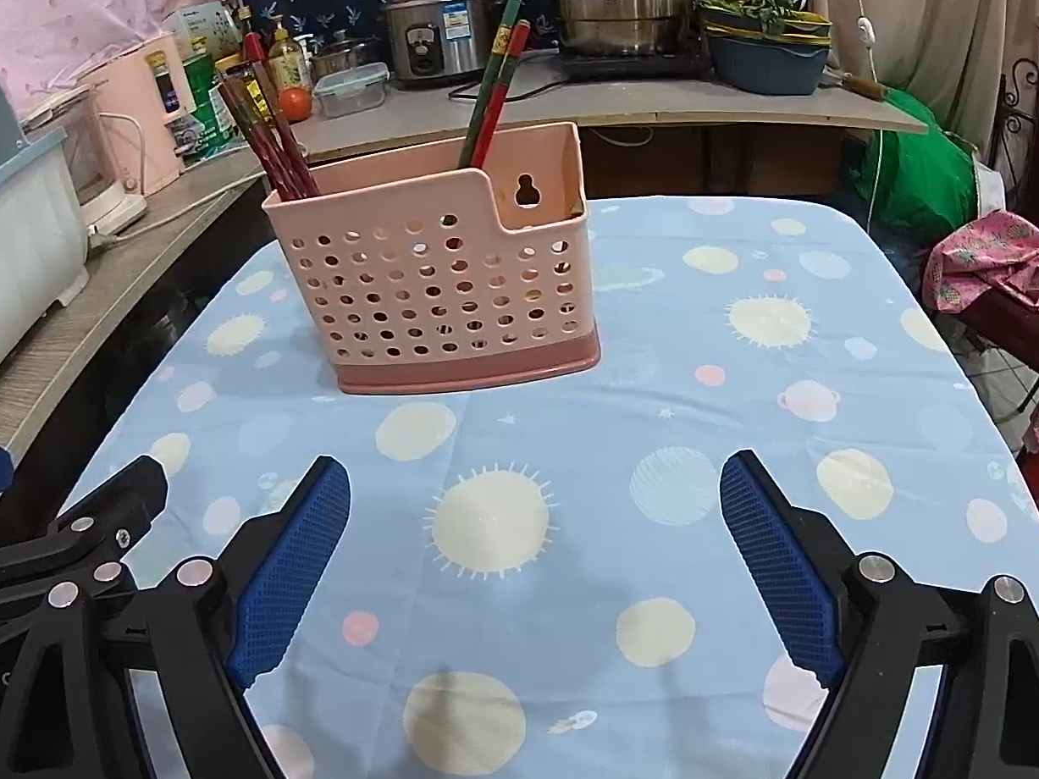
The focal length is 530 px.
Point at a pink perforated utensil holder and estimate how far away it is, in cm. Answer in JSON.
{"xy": [437, 279], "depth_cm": 29.7}
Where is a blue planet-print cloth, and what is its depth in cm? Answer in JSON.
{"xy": [535, 654], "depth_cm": 20.1}
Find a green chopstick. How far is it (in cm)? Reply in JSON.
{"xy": [498, 42], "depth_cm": 28.3}
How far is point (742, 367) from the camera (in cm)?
32.4
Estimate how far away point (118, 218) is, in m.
0.53
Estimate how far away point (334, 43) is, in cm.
108.5
